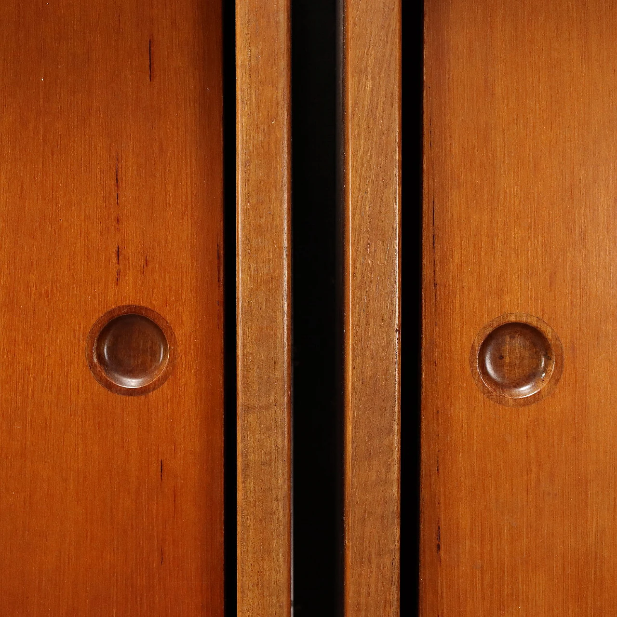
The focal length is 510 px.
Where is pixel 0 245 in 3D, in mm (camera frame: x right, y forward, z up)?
(-212, 351, 43)

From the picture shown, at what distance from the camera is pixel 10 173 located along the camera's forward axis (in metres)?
0.35

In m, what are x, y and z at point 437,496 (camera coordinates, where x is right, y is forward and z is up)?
(0.09, 0.35, -0.13)

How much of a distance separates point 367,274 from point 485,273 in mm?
94

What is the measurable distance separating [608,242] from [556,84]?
0.37ft

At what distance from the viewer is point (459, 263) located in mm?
347

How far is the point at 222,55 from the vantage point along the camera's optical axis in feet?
1.16

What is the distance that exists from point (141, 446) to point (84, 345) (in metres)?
0.08

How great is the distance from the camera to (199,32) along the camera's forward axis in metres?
0.35

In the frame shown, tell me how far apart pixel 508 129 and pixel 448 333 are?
0.47ft

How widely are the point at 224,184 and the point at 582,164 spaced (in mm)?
246

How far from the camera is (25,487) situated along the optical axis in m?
0.35

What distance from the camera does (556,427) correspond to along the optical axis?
351 mm

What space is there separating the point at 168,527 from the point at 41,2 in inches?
14.6

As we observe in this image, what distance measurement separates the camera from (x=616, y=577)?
0.35 meters

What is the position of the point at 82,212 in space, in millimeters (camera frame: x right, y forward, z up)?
(-155, 350, 66)

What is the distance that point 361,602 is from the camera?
314 mm

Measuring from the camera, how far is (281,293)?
0.31 meters
